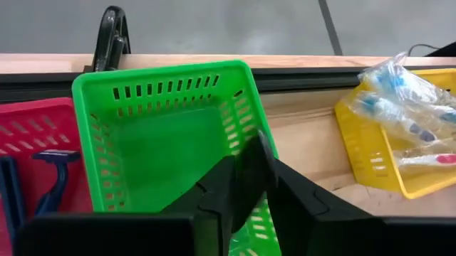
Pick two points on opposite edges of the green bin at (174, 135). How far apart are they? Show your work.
True span ≈ 11.3 cm
Edge pixels: (82, 149), (265, 118)
Span in pixels = √((265 − 82)² + (149 − 118)²) = 186 px
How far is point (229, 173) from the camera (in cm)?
8.5
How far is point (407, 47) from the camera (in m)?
1.78
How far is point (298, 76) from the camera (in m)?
0.24
